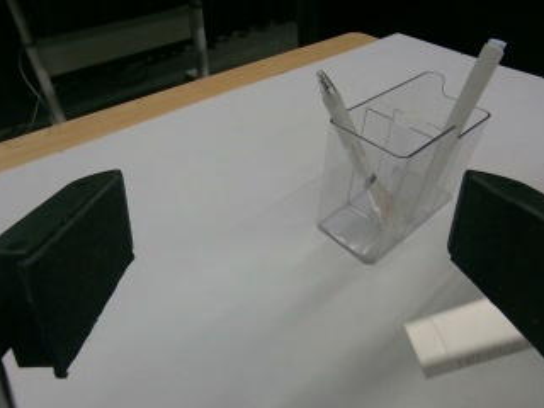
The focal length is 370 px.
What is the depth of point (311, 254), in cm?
29.7
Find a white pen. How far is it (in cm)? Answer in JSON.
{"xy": [376, 191], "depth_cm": 24.8}
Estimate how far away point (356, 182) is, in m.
0.259
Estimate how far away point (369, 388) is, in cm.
22.0
